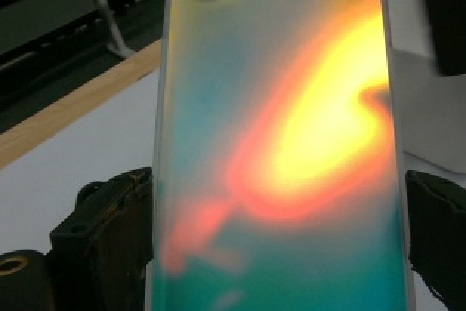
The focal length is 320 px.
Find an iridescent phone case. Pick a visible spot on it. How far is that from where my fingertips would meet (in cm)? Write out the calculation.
Where the fingertips would meet: pixel (274, 199), depth ≈ 11.4 cm
Iridescent phone case: pixel (278, 271), depth ≈ 8.3 cm
Ahead = object depth − fingertip depth = 8.3 − 11.4 = -3.1 cm
Right of the fingertips ≈ -0.1 cm
Down from the fingertips ≈ 1.7 cm
Straight-line distance = √(ahead² + right² + down²) = √((-3.1)² + (-0.1)² + 1.7²) = 3.5 cm
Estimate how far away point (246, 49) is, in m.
0.096
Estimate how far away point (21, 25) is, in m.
1.360
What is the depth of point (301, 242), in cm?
8.5
